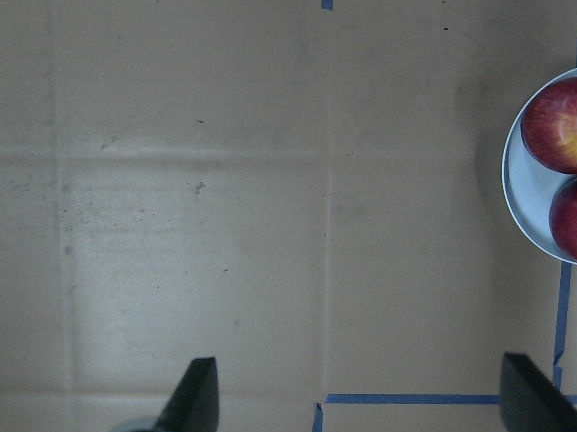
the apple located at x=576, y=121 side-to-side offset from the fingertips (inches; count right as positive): 7.3
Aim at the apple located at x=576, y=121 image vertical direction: up
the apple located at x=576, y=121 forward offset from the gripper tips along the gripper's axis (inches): 8.3
